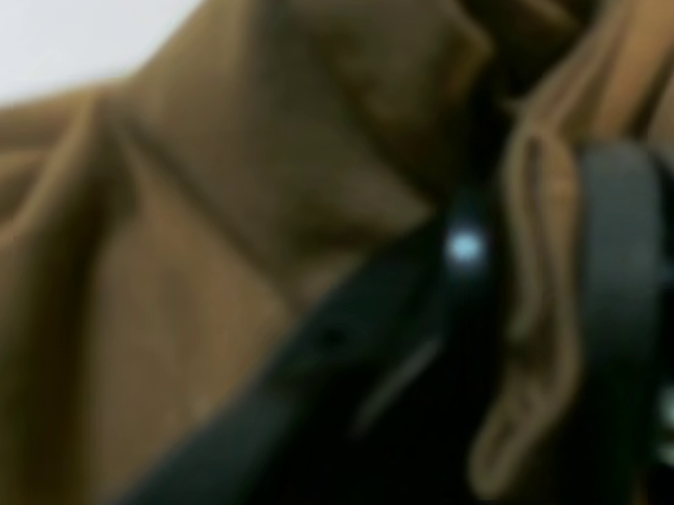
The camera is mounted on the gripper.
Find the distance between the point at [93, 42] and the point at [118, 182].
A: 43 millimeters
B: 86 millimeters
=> A
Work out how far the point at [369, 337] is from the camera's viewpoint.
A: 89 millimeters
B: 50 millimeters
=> A
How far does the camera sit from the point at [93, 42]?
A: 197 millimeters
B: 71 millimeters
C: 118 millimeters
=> A
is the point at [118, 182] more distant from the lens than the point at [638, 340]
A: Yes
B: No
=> A
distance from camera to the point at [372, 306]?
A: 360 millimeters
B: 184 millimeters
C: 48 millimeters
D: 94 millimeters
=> D
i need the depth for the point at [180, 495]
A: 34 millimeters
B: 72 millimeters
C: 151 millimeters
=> B
